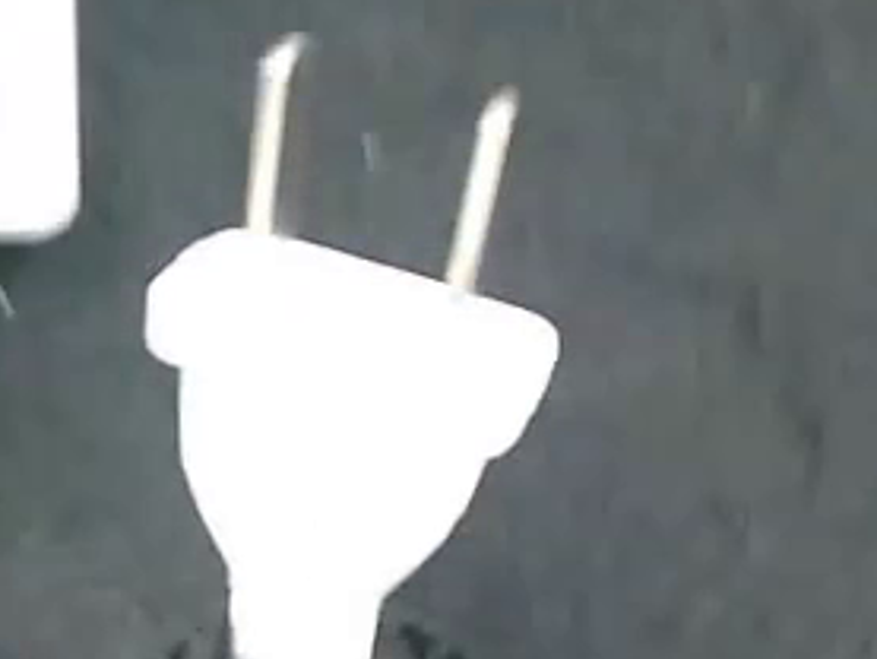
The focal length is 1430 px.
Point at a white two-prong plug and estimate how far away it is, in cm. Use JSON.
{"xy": [349, 391], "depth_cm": 11.2}
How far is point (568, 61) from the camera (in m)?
0.168
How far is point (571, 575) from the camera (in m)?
0.180
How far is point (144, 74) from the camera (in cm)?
15.3
